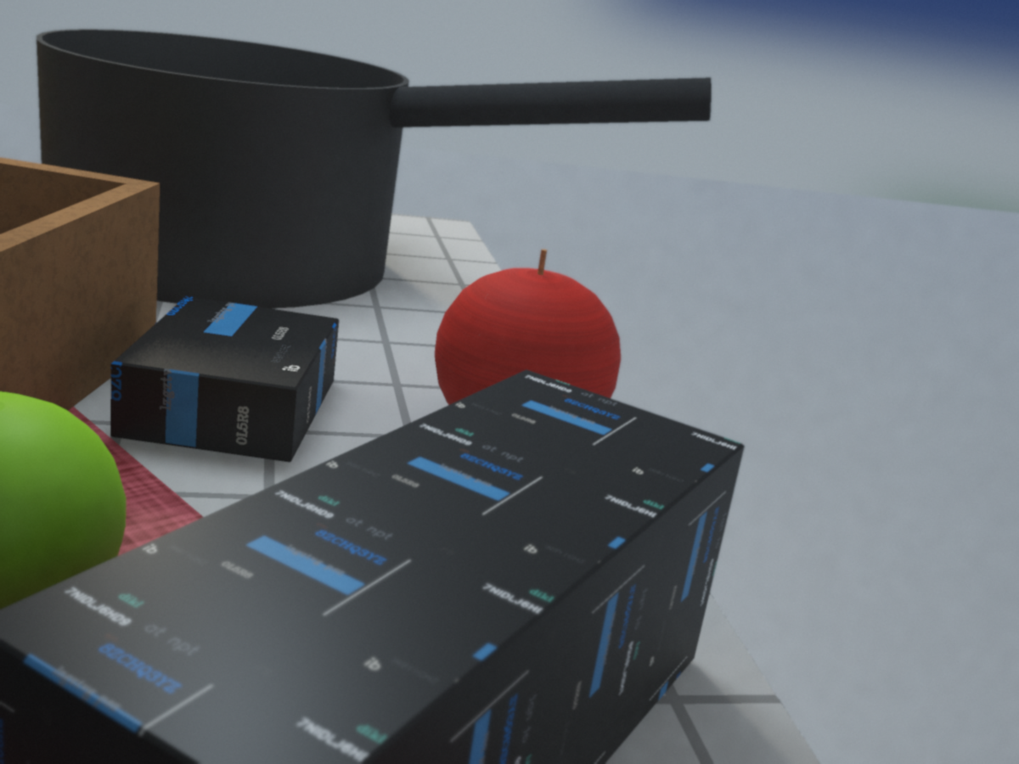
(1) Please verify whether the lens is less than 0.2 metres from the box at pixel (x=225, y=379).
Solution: no
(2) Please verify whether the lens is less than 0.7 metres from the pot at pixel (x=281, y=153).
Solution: yes
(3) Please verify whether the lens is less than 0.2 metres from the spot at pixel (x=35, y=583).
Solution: no
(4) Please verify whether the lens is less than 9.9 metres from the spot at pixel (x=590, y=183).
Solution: yes
